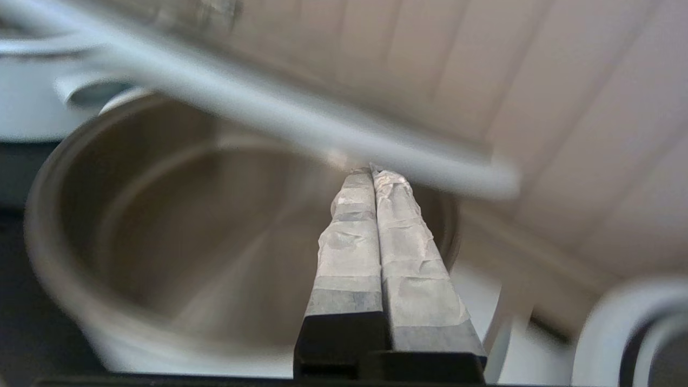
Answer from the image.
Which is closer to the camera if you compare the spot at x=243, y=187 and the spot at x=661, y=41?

spot at x=661, y=41

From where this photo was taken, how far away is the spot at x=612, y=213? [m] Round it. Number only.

0.35

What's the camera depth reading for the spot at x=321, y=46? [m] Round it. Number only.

0.49

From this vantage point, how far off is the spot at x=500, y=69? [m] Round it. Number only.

0.36

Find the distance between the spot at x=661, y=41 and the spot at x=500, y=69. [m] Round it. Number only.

0.12

